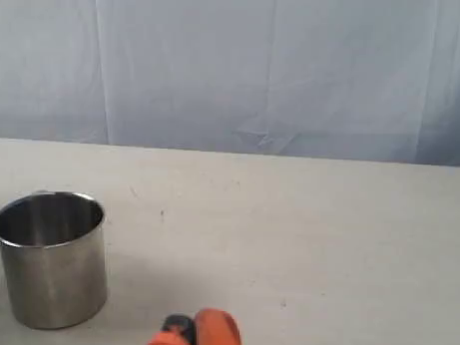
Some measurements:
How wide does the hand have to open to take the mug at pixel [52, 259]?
7.7cm
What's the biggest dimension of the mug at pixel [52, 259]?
11.7cm
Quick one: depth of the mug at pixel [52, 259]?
35.8cm
